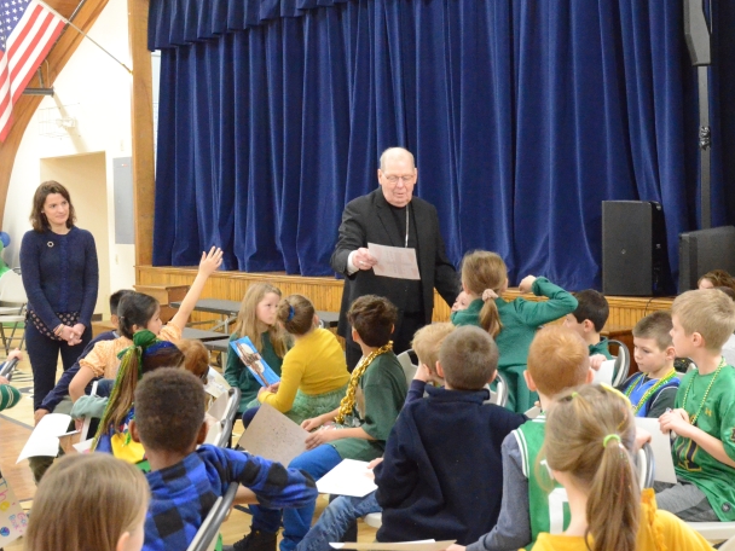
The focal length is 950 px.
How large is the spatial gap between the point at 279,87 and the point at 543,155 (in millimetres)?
2923

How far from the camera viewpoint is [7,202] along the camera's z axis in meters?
12.3

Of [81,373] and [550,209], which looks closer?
[81,373]

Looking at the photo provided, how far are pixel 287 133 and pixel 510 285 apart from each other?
8.92 ft

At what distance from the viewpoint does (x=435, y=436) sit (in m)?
2.19

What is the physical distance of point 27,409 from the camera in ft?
22.1

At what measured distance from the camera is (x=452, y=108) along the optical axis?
6.67 meters

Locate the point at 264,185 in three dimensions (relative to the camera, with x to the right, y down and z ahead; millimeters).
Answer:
(-919, -802, 8390)

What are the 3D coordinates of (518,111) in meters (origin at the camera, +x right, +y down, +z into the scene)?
(0.99, -1.08, 6.17)

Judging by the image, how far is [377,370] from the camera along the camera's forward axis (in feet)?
9.94

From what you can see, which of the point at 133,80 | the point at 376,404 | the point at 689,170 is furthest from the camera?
the point at 133,80

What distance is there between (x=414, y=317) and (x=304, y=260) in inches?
150

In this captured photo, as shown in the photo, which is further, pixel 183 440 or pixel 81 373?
pixel 81 373

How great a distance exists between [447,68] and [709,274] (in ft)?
9.83

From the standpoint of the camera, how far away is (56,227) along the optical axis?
448cm

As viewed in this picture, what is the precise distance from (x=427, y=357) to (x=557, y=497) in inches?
34.1

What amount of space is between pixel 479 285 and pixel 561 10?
317cm

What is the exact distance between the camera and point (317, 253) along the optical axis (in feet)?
25.6

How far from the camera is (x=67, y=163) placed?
37.2 ft

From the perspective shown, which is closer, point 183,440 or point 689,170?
point 183,440

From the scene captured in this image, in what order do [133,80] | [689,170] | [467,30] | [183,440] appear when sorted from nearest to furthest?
[183,440] → [689,170] → [467,30] → [133,80]

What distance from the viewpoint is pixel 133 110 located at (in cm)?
939

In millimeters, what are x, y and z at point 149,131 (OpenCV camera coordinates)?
(-2183, -1446, 9424)
